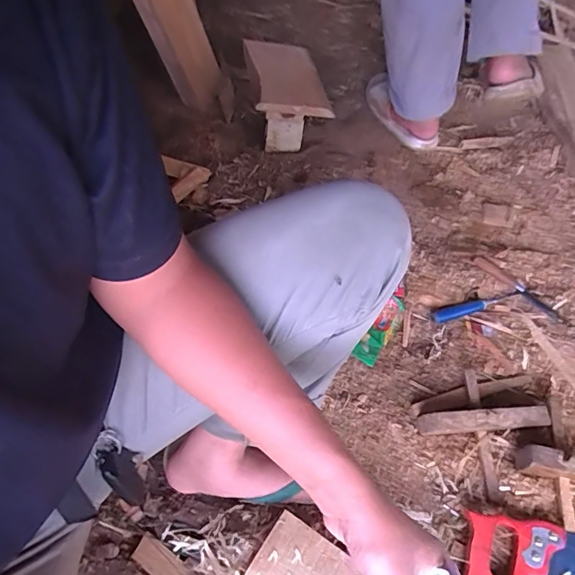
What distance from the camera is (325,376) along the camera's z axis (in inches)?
20.49

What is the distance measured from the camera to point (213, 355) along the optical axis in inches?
15.12

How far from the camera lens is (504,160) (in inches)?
44.64

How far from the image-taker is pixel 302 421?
0.377 m

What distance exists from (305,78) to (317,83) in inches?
1.21

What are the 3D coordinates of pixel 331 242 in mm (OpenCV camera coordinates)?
(41, -43, 425)

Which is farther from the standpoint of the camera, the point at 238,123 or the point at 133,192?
the point at 238,123

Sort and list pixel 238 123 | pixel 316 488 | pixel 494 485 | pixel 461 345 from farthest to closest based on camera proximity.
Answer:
pixel 238 123, pixel 461 345, pixel 494 485, pixel 316 488

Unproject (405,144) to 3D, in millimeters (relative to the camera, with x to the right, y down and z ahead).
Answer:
(299, -361, 1148)

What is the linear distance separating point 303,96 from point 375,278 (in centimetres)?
72.0

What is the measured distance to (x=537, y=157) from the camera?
1.124m

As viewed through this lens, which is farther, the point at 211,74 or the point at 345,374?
the point at 211,74

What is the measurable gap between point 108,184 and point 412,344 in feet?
2.178

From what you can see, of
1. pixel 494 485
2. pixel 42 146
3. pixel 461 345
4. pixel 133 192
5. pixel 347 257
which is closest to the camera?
pixel 42 146

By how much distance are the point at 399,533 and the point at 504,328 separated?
1.937 feet

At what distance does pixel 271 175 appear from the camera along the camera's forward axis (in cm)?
105.2

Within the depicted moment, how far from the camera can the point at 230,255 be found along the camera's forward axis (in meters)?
0.447

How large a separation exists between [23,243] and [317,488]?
28.4cm

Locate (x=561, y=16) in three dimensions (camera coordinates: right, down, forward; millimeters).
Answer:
(890, -881, 1476)

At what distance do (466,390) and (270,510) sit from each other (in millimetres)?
365

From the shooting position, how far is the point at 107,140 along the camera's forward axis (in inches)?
10.25

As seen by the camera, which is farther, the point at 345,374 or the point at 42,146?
the point at 345,374

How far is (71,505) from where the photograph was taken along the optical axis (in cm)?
41.5
